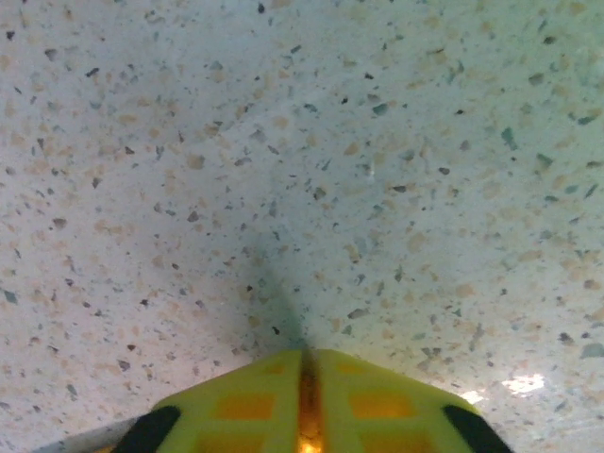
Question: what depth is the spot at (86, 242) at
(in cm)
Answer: The spot at (86, 242) sits 9cm from the camera.

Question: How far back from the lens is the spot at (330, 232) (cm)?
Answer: Along the camera's viewing axis, the spot at (330, 232) is 9cm out.

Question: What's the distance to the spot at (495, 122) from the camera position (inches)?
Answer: Along the camera's viewing axis, the spot at (495, 122) is 3in out.

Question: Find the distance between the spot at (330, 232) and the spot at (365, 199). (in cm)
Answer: The distance from the spot at (330, 232) to the spot at (365, 199) is 1cm.

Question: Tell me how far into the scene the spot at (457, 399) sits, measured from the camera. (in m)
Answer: The depth of the spot at (457, 399) is 0.07m.

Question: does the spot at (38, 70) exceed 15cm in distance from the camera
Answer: No.

